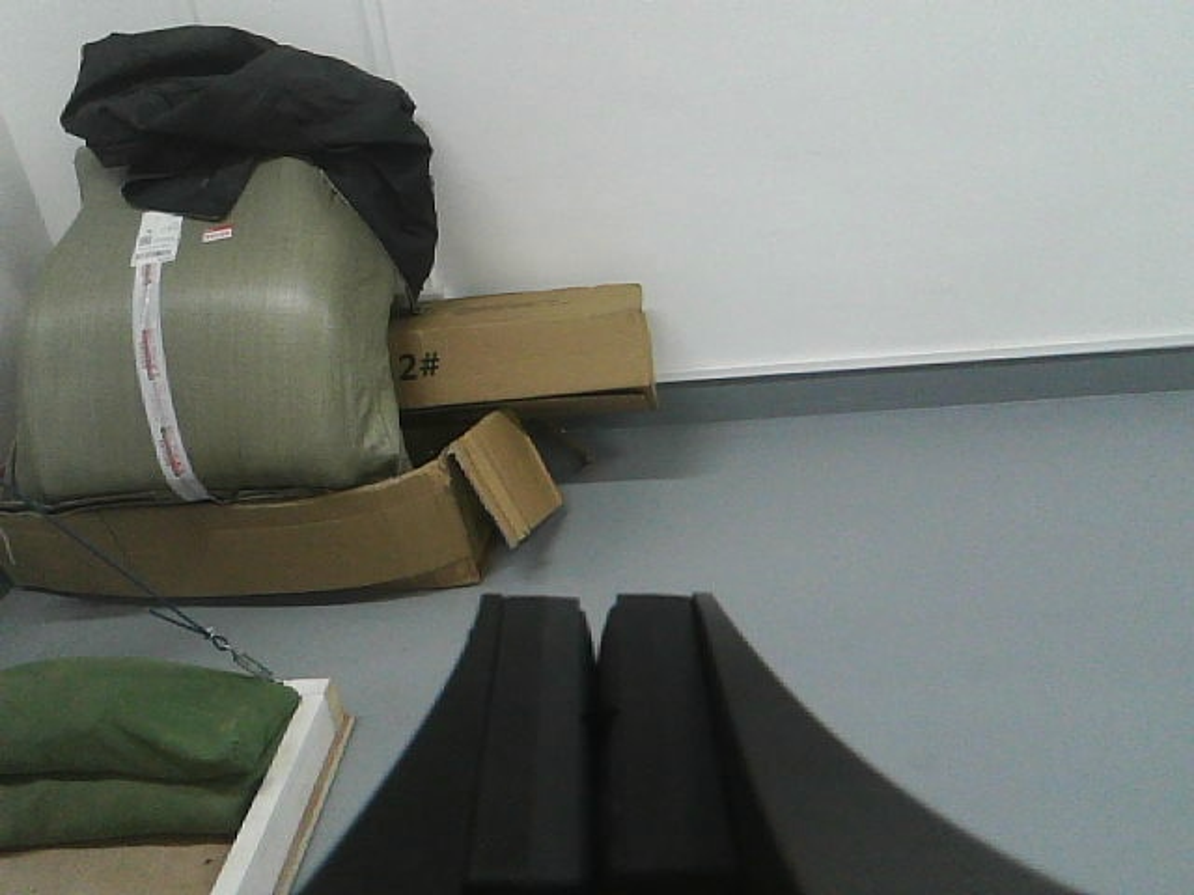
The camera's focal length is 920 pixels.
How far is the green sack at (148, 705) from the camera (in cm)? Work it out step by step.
Physical size ~ 15.2 cm
Opposite edges: (146, 777), (150, 660)
Size in pixels = sqrt((150 - 146)**2 + (777 - 660)**2) = 117 px
Distance = focal length * physical size / size in pixels = 920 * 15.2 / 117 = 119.5 cm
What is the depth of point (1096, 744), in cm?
120.0
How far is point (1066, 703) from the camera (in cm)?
126.4
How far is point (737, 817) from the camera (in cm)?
8.7
